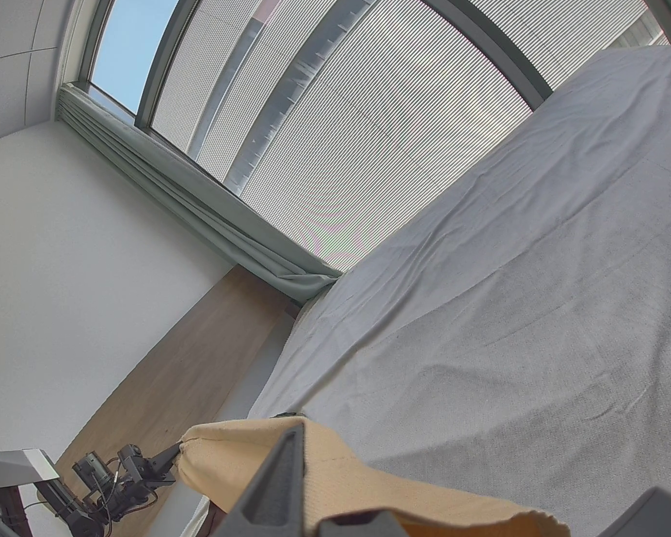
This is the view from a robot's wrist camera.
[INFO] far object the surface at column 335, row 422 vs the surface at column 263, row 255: surface at column 263, row 255
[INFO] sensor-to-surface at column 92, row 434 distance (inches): 20.1
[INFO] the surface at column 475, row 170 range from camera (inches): 33.7
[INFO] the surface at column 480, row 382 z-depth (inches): 11.3
